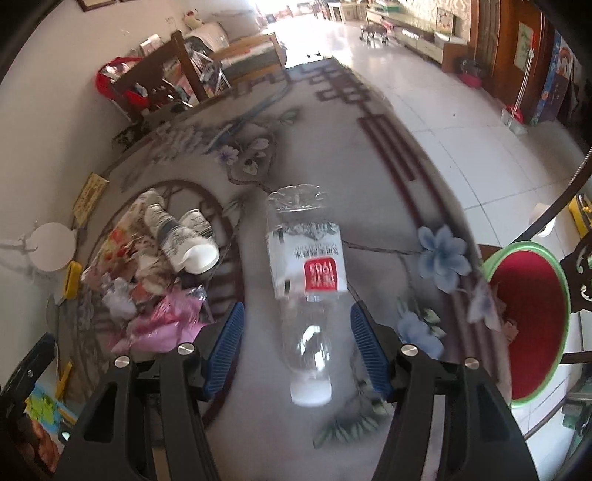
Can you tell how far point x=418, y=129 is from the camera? ~1.159 metres
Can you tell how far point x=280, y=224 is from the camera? ~0.169 metres
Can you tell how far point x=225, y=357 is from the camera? ~0.083 metres
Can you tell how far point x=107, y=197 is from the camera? ~0.411 metres
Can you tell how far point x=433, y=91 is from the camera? ~1.276 metres
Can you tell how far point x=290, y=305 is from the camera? ~0.162 metres
